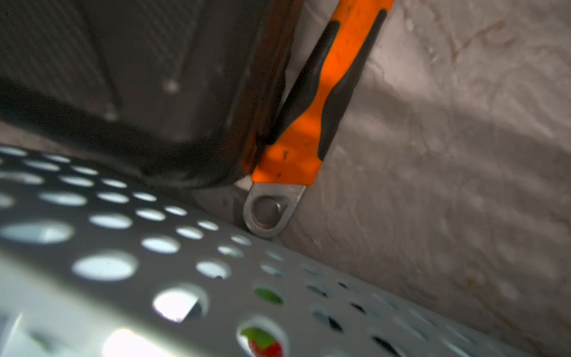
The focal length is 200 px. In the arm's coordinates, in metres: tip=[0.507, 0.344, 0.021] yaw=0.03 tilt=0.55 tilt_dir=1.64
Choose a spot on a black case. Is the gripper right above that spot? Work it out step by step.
Black case: at (123, 77)
Spot straight below the gripper: (279, 285)
Gap right in the image ≈ -0.032 m
Gap up in the image ≈ 0.065 m
Image right, in the arm's axes = (cos(yaw), sin(yaw)) = (cos(0.03), sin(0.03)) = (1.000, 0.030)
Image up, in the arm's axes = (-sin(yaw), cos(yaw)) = (-0.030, 1.000)
Move = gap right × image right + gap up × image up = -0.032 × (1.000, 0.030) + 0.065 × (-0.030, 1.000) = (-0.034, 0.064) m
Target = tip + move = (0.507, 0.344) + (-0.034, 0.064) = (0.473, 0.408) m
Distance to move = √((-0.034)² + 0.064²) = 0.072 m
Lined up (within 0.02 m)? 0.072 ≥ 0.02, so no
